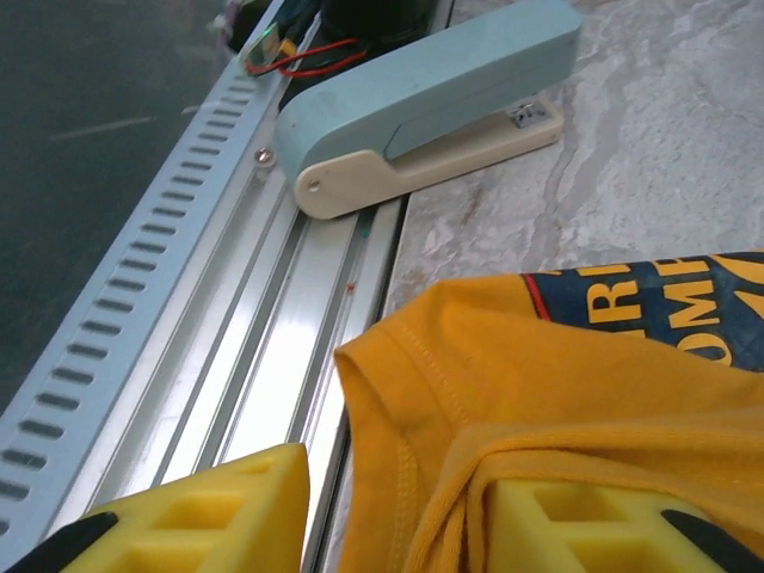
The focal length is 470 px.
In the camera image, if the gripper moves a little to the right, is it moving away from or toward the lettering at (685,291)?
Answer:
toward
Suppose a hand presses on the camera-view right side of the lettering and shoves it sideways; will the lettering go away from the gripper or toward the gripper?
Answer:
toward the gripper
